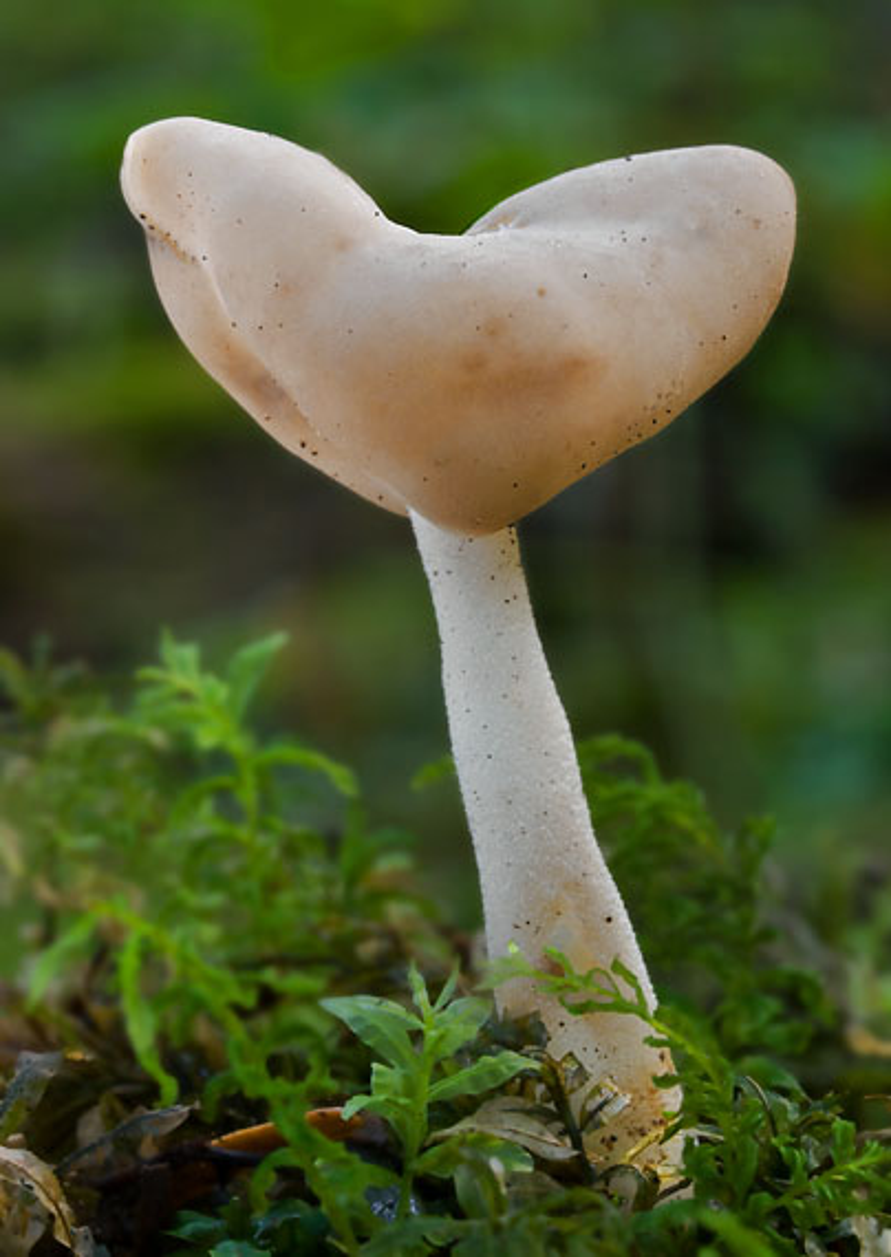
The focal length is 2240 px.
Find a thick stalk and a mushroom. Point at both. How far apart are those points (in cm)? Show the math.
Thick stalk: pixel (532, 814), depth ≈ 14.2 cm
Mushroom: pixel (477, 446), depth ≈ 12.5 cm
Difference in the image plane ≈ 2.2 cm
Depth difference = 14.2 - 12.5 = 1.7 cm
Total distance = √(difference in the image plane² + depth difference²) = √(2.2² + 1.7²) = 2.8 cm
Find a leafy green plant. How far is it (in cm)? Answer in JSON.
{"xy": [426, 1072], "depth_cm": 13.0}
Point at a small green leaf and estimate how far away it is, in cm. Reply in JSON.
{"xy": [481, 1077], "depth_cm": 13.0}
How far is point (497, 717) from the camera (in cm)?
14.1
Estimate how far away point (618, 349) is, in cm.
12.7
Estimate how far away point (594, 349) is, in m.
0.125
